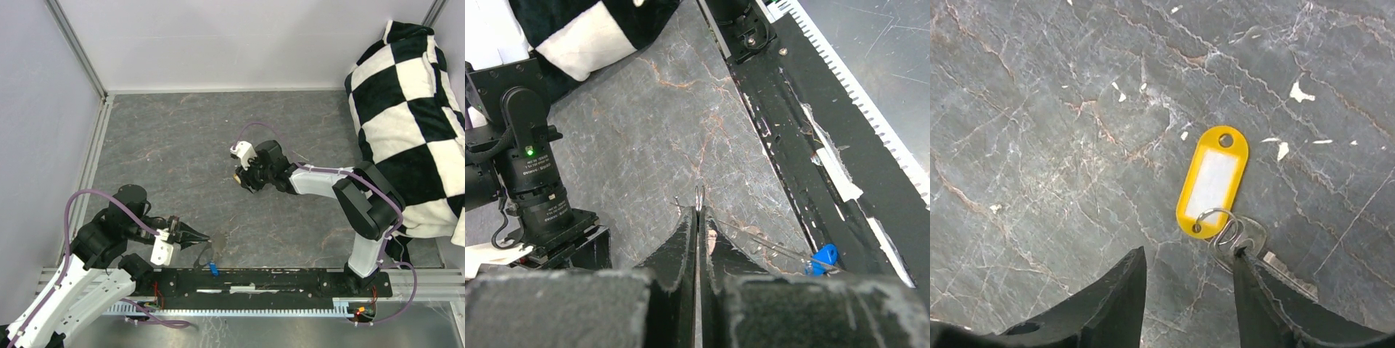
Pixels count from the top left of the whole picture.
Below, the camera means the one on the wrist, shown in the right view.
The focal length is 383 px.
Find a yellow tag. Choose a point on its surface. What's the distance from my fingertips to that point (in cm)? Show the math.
Where the fingertips would meet: pixel (1189, 256), depth ~ 15.0 cm
Yellow tag: pixel (1212, 181), depth ~ 16.2 cm
Forward = object depth - fingertip depth = 16.2 - 15.0 = 1.2 cm
Right of the fingertips ~ 1.0 cm
Down from the fingertips ~ -3.0 cm
Distance = sqrt(forward**2 + right**2 + down**2) = sqrt(1.2**2 + 1.0**2 + (-3.0)**2) = 3.4 cm
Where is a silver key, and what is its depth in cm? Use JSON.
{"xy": [1254, 240], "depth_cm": 16.4}
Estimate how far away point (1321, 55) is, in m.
0.16
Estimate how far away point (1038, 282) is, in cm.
16.9
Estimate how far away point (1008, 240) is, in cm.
16.8
